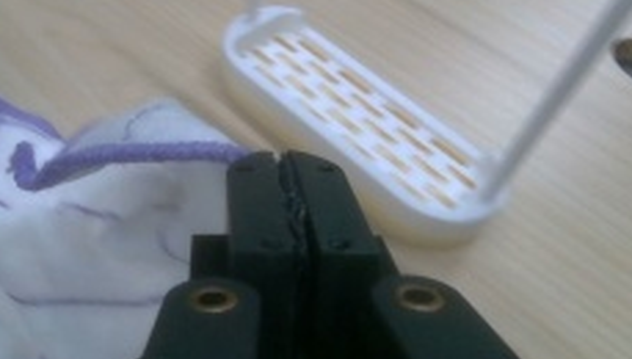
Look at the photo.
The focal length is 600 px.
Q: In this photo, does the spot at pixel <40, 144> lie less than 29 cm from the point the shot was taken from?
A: yes
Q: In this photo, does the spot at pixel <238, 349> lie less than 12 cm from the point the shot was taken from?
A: yes
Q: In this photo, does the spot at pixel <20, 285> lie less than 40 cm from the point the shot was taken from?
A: yes
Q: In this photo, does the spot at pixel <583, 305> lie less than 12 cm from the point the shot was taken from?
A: no
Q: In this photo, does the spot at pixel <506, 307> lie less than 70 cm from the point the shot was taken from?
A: yes
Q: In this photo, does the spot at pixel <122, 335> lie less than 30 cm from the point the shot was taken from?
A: yes
